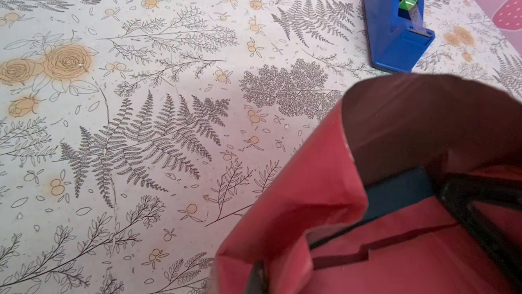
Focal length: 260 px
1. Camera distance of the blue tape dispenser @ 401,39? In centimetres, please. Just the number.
33.9
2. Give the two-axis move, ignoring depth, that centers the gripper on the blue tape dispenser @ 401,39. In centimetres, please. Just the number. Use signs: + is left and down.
[-17.6, -2.7]
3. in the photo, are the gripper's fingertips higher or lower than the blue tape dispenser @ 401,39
lower
